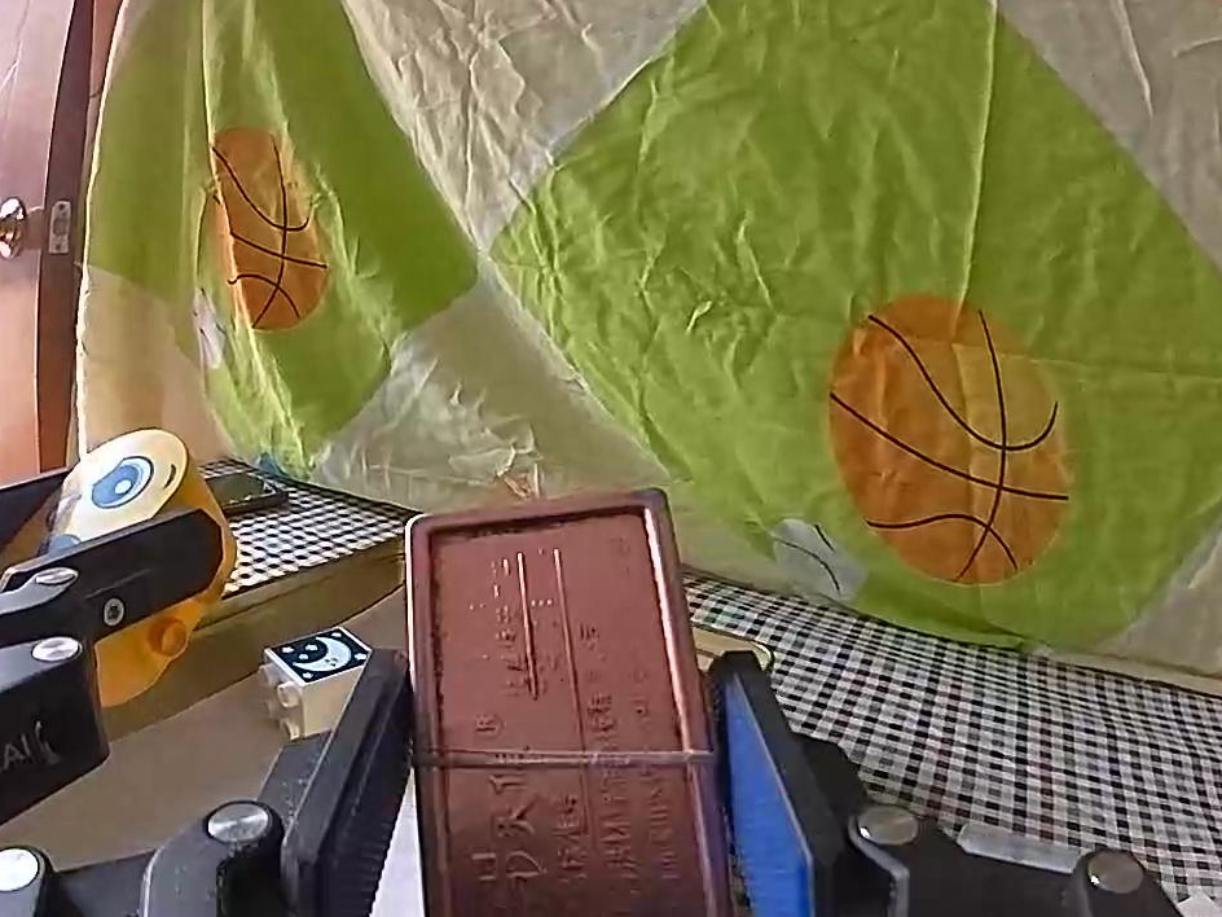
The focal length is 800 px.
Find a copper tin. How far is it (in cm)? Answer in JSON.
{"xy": [572, 843], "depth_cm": 9.7}
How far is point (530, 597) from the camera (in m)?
0.116
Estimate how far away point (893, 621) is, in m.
0.461
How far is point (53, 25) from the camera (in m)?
0.605
